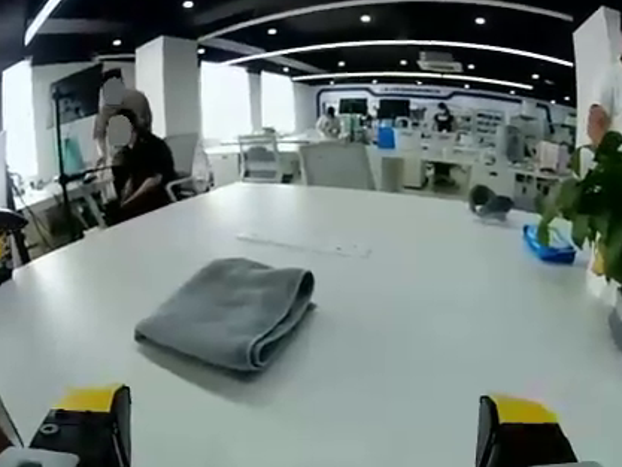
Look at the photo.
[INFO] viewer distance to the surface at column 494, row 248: 0.63 meters
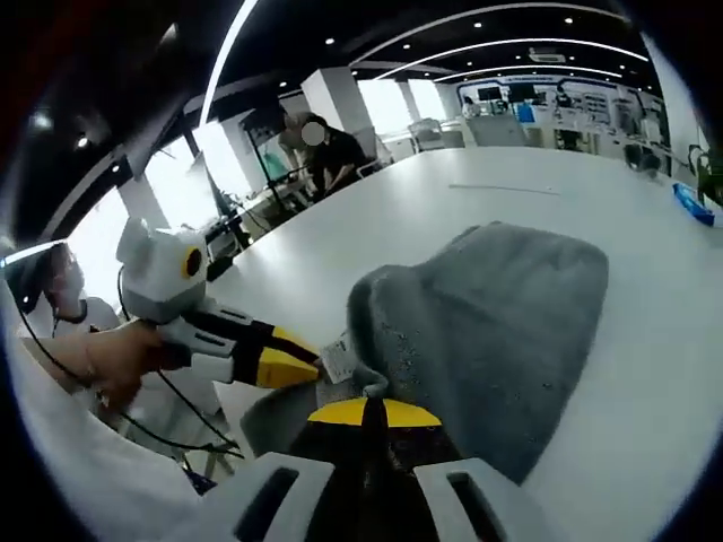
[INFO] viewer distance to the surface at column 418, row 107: 4.45 meters
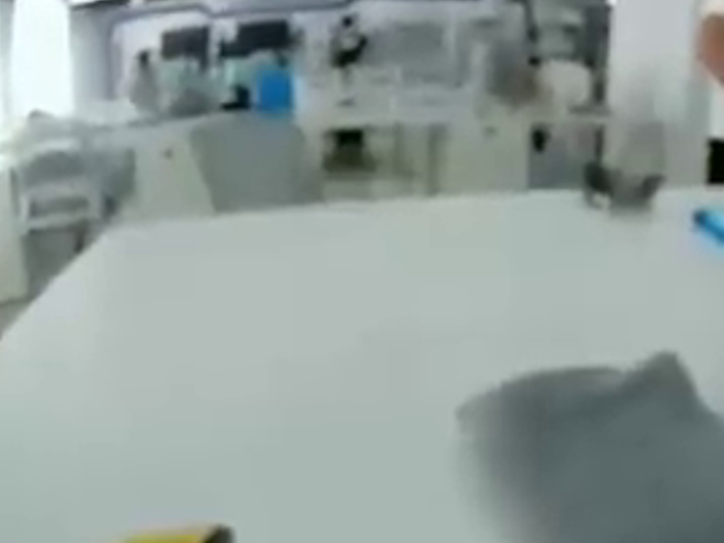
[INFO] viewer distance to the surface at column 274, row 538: 0.35 meters
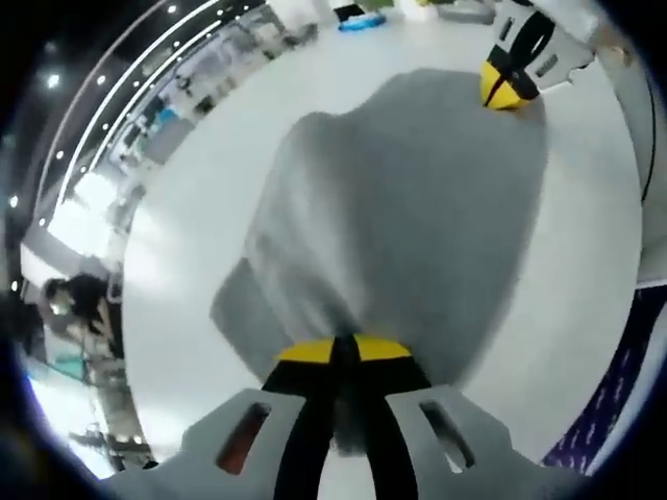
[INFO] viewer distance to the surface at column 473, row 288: 0.11 meters
